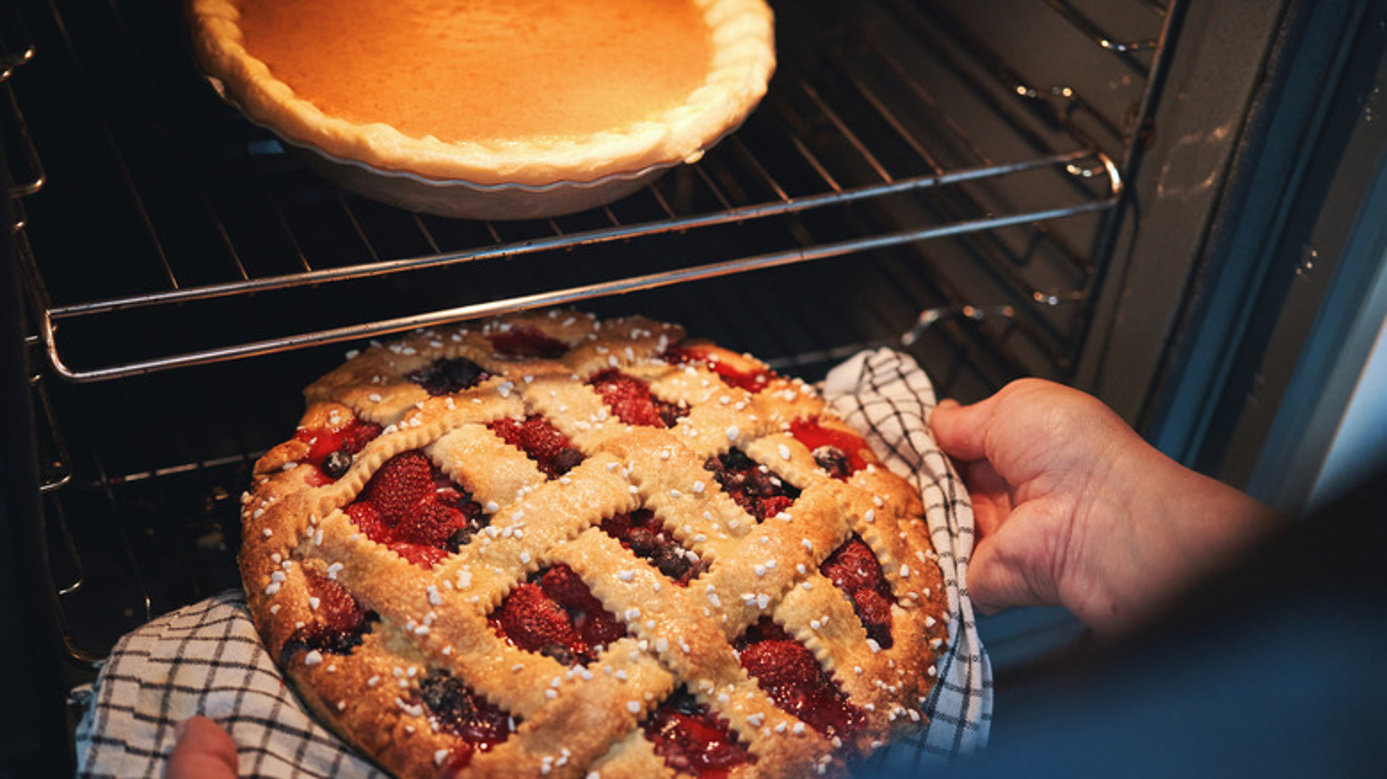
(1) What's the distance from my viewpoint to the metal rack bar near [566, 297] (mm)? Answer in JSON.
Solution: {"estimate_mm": 690}
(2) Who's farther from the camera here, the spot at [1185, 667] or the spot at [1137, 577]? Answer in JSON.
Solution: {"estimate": "spot at [1137, 577]"}
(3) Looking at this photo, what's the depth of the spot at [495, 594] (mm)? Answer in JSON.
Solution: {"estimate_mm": 640}
